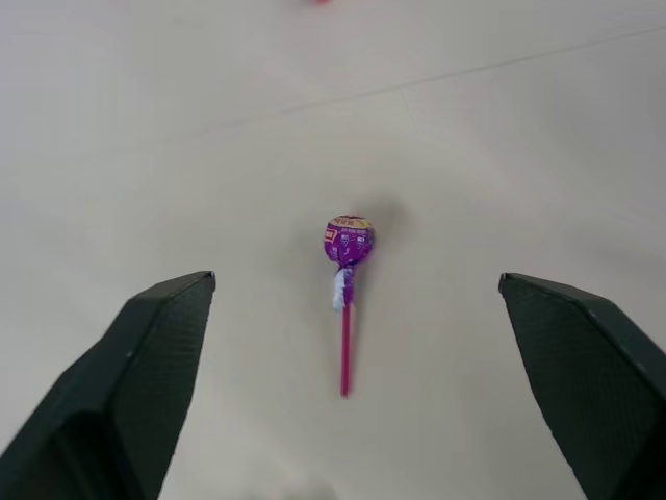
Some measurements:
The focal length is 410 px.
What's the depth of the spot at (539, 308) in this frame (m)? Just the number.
0.085
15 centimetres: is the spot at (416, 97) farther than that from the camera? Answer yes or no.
yes
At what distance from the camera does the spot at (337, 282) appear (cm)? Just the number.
19.7
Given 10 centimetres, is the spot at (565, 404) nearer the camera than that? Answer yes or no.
yes
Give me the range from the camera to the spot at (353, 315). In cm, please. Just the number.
19.9
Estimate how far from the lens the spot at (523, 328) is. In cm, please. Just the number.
9.2
